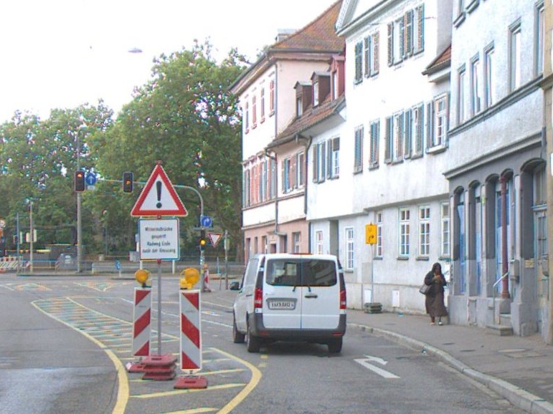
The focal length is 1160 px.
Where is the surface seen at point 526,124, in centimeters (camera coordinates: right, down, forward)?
(512, -160, 2354)

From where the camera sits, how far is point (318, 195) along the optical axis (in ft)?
162

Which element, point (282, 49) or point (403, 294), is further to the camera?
point (282, 49)

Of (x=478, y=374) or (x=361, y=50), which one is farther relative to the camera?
(x=361, y=50)

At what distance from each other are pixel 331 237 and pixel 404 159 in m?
10.2

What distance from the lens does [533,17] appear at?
919 inches

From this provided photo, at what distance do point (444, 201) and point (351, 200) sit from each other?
9.36 meters

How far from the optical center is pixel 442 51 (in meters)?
35.6

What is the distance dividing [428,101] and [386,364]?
684 inches

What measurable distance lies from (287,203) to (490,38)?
91.2 ft

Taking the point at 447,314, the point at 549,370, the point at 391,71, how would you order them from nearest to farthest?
1. the point at 549,370
2. the point at 447,314
3. the point at 391,71

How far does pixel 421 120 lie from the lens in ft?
121

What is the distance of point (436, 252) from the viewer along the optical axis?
35929 mm

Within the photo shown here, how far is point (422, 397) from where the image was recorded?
587 inches

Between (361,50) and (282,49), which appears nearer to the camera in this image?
(361,50)

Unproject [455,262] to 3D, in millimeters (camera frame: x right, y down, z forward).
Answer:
(4791, 1404, 30651)

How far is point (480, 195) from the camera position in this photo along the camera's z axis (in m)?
28.6

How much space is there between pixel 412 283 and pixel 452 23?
818cm

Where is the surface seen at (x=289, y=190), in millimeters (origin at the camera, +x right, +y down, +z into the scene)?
(632, -763, 54728)

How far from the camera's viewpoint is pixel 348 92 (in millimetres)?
45009

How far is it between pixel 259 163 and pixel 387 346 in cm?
3686

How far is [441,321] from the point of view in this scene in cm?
3080

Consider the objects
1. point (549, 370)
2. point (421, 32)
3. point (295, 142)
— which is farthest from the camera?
point (295, 142)
